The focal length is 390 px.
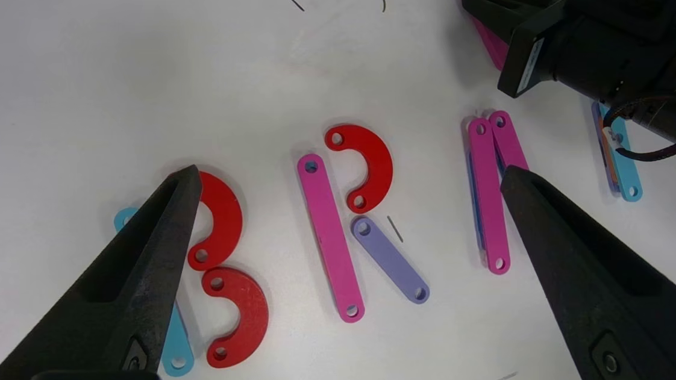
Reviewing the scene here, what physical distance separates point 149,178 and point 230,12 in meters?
0.132

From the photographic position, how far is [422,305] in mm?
320

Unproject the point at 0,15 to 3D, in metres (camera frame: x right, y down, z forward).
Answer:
(-0.216, -0.112, 0.241)

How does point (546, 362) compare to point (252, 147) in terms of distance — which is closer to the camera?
point (252, 147)

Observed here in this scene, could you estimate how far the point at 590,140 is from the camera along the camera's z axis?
362 mm

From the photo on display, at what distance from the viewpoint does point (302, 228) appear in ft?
0.958

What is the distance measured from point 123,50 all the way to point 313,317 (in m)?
0.234

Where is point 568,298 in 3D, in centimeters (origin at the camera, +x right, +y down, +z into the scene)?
(5.3, 2.5, 9.0)

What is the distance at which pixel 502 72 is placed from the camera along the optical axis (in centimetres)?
27.3

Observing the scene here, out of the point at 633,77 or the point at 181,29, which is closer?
the point at 633,77

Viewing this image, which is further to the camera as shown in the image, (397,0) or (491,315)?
(491,315)

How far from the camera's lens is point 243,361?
0.282m

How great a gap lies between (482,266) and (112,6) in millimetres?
344

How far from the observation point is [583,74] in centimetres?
25.9

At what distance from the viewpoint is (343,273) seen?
29.2cm

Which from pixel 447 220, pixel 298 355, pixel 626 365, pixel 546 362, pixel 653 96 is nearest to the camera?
pixel 626 365

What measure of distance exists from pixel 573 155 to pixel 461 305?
171 mm

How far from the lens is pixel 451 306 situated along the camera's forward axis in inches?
12.86

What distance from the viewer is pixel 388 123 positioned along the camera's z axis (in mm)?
309

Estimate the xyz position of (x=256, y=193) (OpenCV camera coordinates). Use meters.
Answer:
(-0.059, 0.003, 0.283)

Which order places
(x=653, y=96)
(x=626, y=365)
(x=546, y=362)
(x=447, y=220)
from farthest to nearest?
1. (x=546, y=362)
2. (x=447, y=220)
3. (x=653, y=96)
4. (x=626, y=365)

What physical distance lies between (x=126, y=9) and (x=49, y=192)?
0.134 metres

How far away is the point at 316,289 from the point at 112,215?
0.503 ft
